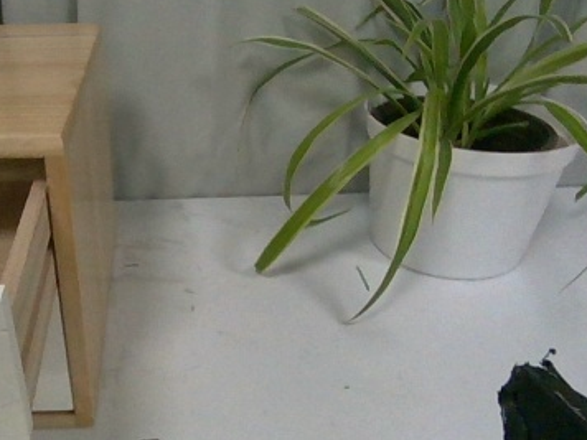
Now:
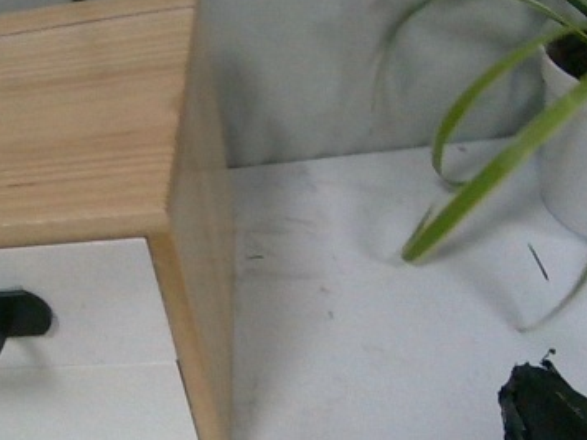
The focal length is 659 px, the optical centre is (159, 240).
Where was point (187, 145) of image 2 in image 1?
[81, 115]
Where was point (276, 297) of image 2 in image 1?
[147, 295]
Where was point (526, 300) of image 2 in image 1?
[350, 303]
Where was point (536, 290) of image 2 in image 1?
[358, 296]
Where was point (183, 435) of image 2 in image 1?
[55, 373]
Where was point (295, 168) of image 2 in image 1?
[172, 203]
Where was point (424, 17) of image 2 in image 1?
[280, 80]
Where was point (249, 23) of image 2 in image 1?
[141, 69]
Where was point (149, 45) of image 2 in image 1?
[56, 55]
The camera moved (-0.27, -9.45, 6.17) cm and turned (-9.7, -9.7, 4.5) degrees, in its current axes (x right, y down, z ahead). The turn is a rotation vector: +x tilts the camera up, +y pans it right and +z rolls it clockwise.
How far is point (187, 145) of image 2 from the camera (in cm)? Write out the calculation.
Match in image 1: (81, 115)
Lens distortion: small
With the camera's turn undone = (81, 115) rotated by (9.7, 9.7, -4.5) degrees = (178, -2)
Shift in y = -2 - 145 = -147 px
Pixels from centre = -2 - 240 = -242 px
Depth = (focal length * move down - pixels from centre * move ahead) / shift = (659 * (-9.45) - (-242) * 6.17) / (-147) = (-6227.55 - (-1493.14)) / (-147) = -4734.41 / (-147) = 32.2 cm
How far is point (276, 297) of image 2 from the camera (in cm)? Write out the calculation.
Match in image 1: (147, 295)
Lens distortion: small
With the camera's turn undone = (147, 295) rotated by (9.7, 9.7, -4.5) degrees = (259, 179)
Shift in y = 179 - 297 = -118 px
Pixels from centre = 179 - 240 = -61 px
Depth = (focal length * move down - pixels from centre * move ahead) / shift = (659 * (-9.45) - (-61) * 6.17) / (-118) = (-6227.55 - (-376.37)) / (-118) = -5851.18 / (-118) = 49.6 cm
